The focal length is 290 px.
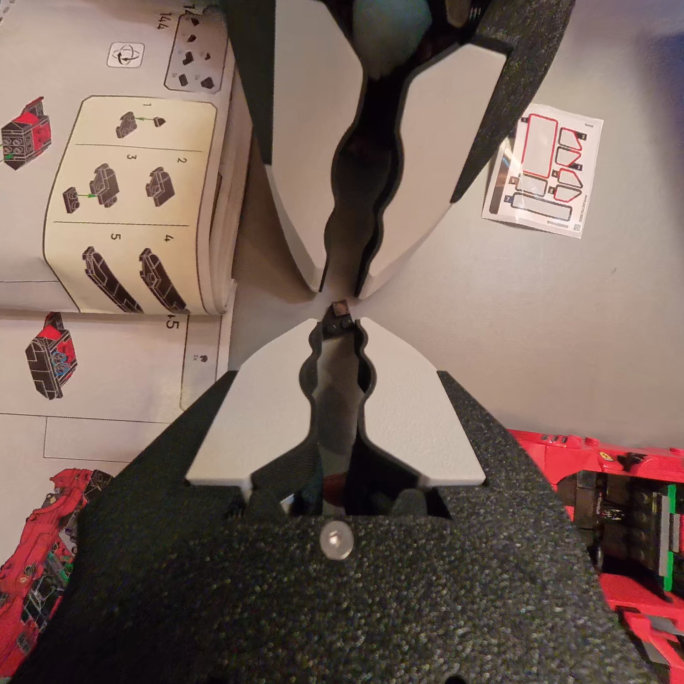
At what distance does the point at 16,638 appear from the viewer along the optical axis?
0.449 ft

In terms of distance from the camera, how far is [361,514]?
0.135 m

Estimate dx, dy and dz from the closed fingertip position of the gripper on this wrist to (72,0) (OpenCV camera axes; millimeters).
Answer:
(-138, -169, 5)

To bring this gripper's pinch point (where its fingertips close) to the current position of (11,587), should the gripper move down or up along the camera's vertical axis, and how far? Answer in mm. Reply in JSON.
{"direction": "down", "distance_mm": 127}

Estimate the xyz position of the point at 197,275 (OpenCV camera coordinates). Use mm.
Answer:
(-61, -28, 121)

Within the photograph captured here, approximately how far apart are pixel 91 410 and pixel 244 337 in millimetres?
83

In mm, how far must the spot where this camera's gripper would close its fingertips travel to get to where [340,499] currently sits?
84

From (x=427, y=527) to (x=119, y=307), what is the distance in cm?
15.0

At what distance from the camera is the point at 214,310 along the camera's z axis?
0.130 m

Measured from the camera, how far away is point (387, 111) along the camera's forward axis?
0.463 ft

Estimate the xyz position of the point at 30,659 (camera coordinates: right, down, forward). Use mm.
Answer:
(-44, 45, 41)

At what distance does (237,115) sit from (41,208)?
3.83 inches

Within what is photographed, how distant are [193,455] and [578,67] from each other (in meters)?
0.254

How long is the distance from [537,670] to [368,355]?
7.7cm

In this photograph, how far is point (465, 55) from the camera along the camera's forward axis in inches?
3.27

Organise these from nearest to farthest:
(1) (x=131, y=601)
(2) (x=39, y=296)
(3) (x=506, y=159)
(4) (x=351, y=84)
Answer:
(1) (x=131, y=601), (4) (x=351, y=84), (2) (x=39, y=296), (3) (x=506, y=159)

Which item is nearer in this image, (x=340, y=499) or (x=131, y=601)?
(x=131, y=601)

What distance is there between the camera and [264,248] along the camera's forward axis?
149 millimetres

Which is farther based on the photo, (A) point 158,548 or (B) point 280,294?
(B) point 280,294

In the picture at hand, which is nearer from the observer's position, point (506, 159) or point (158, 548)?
point (158, 548)

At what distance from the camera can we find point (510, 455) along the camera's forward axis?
6.9 cm

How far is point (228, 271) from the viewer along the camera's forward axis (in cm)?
13.9

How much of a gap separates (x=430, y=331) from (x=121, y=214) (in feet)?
0.487

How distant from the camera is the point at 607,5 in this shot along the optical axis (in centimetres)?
15.6

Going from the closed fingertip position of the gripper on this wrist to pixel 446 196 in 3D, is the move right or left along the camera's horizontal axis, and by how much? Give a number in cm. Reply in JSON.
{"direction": "right", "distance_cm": 4.0}

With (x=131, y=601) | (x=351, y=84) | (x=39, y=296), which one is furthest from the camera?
(x=39, y=296)

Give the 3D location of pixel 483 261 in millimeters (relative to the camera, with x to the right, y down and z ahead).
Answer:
(74, -42, 149)
